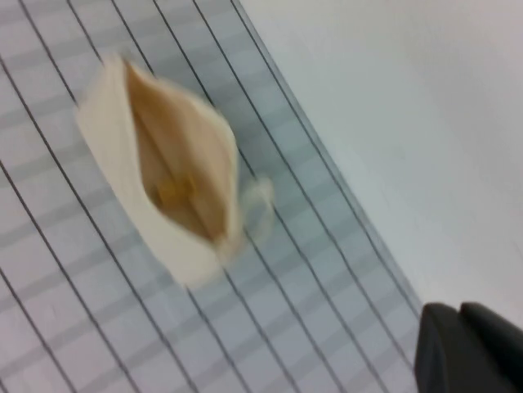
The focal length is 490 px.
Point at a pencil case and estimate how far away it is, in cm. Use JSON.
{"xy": [122, 155], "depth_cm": 38.5}
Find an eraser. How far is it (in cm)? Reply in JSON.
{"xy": [174, 193], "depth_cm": 44.7}
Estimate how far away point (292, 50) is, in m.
0.524
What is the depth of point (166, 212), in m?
0.446
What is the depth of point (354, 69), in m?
0.470
